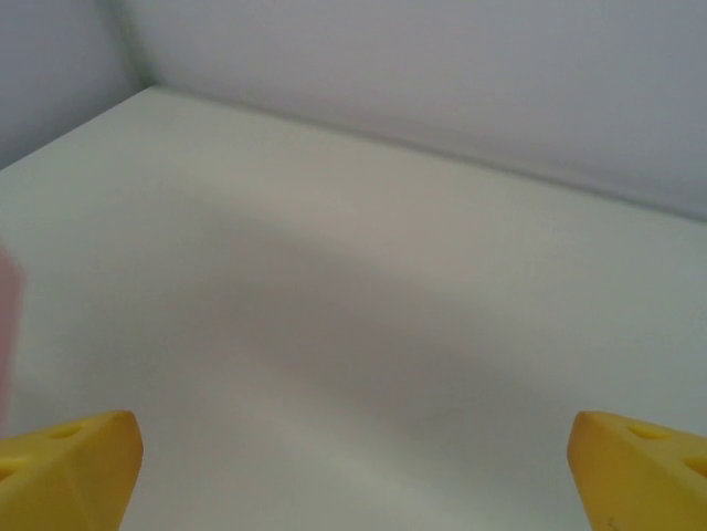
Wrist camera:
1. Which one is deeper in the image, the surface at <651, 447> or the surface at <527, 93>?
The surface at <527, 93>.
2. What's the range from the camera to the surface at <466, 268>? Don't use digits.
Forty-four centimetres.
3. How far is the surface at <654, 18> from where the picture was taken? Don't use digits.
Thirty-nine centimetres.
4. How far away does the surface at <127, 237> sit from the point where this was shot? Don't use digits.
Fifty-one centimetres.
5. What distance separates the surface at <286, 384> from the camera? Don't use digits.
Thirty-seven centimetres.
6. Can you tell how far the surface at <620, 366> is from the camera? Don't use digits.
Thirty-five centimetres.
